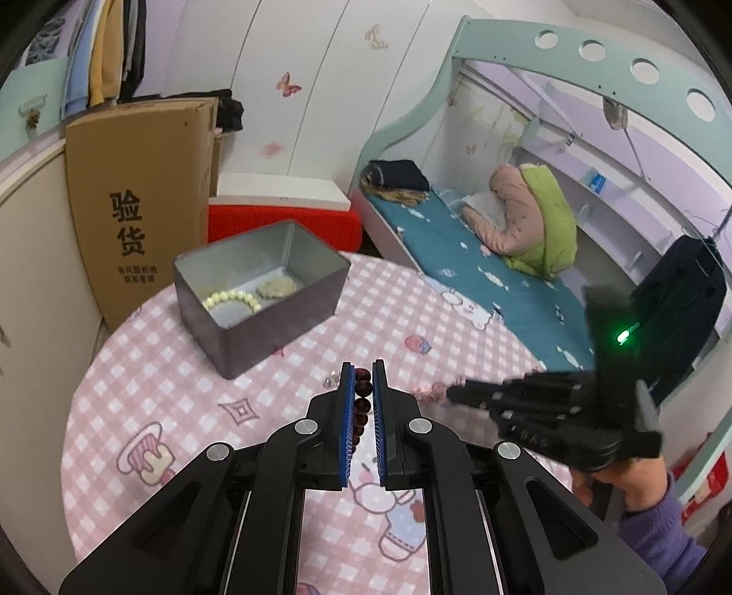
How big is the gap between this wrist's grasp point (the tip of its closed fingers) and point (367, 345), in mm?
164

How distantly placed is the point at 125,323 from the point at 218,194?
104.1 cm

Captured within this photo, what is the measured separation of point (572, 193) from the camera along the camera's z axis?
134.8 cm

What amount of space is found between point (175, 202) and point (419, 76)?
4.563 ft

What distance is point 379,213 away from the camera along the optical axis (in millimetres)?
1318

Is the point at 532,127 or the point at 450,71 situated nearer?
the point at 450,71

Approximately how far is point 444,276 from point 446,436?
1012 millimetres

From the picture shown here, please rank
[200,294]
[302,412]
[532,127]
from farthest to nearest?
[532,127] → [200,294] → [302,412]

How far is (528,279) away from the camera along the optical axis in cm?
132.9

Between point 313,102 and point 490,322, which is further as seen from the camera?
point 313,102

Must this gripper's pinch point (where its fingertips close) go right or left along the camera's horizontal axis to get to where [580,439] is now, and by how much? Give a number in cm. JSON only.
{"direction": "right", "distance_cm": 12.3}

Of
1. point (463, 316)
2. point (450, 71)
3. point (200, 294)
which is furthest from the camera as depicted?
point (450, 71)

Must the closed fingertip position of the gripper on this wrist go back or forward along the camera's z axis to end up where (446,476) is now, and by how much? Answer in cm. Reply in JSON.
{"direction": "back", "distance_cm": 7.6}

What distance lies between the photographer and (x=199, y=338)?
0.22 metres

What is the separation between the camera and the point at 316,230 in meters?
1.31

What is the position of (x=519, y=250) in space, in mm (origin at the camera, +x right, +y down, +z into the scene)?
(829, -287, 1307)

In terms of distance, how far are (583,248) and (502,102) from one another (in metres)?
1.11

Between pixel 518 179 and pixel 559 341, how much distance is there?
0.91 meters

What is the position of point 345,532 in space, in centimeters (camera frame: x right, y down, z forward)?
(-1.2, 16.4, 15.6)

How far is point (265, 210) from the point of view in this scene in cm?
112.9

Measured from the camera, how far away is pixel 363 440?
8.54 inches

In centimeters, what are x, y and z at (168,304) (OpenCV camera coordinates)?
(-20.0, -0.1, 24.5)

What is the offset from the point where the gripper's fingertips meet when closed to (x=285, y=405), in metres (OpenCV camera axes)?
(-0.062, 0.048, 0.088)

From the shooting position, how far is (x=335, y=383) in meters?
0.25

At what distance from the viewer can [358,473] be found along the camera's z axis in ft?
0.64

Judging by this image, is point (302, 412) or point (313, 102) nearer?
point (302, 412)

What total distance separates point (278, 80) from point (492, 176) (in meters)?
1.32
